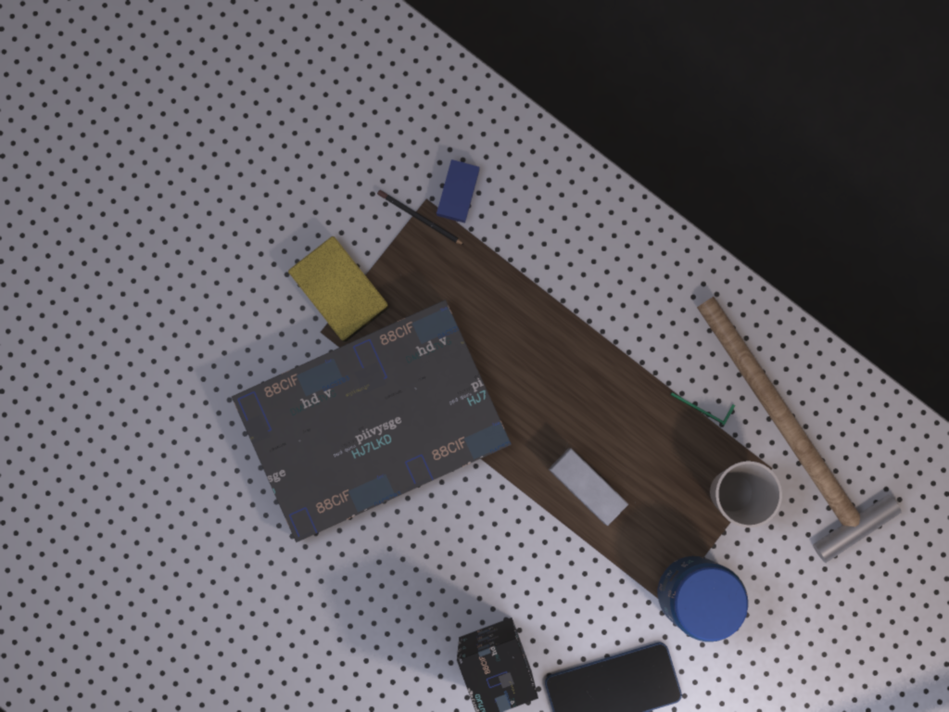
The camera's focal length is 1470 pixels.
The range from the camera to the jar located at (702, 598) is 1.6 m.
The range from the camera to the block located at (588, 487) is 1.7 m.
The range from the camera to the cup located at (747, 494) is 1.8 m.
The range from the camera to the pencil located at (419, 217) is 1.8 m.
